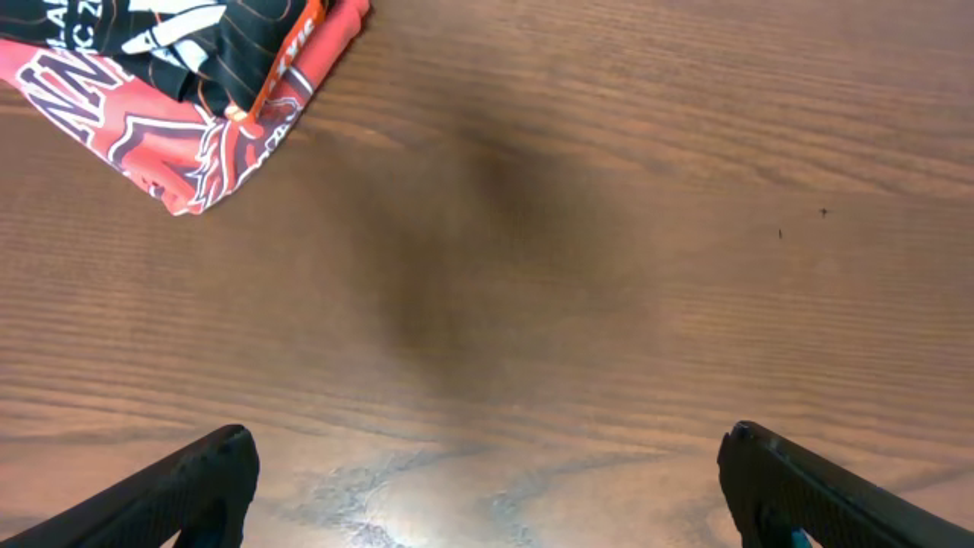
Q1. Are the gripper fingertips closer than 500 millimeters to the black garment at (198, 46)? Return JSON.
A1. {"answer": true}

